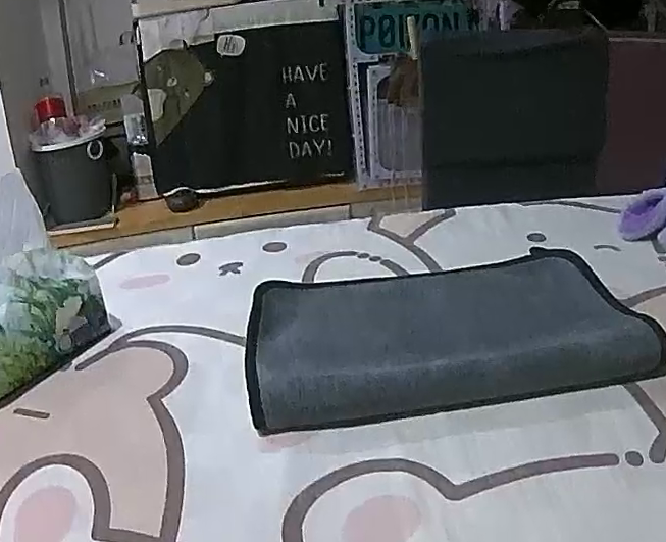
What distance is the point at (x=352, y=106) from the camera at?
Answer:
Around 2.28 metres
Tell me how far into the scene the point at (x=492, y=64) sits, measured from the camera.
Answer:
Around 1.36 metres
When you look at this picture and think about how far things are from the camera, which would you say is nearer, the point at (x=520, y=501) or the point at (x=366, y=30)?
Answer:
The point at (x=520, y=501)
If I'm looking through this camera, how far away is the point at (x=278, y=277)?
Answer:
Around 0.71 metres
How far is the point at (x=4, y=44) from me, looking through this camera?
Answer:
Around 2.11 metres
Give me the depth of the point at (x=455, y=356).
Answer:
Around 0.53 metres
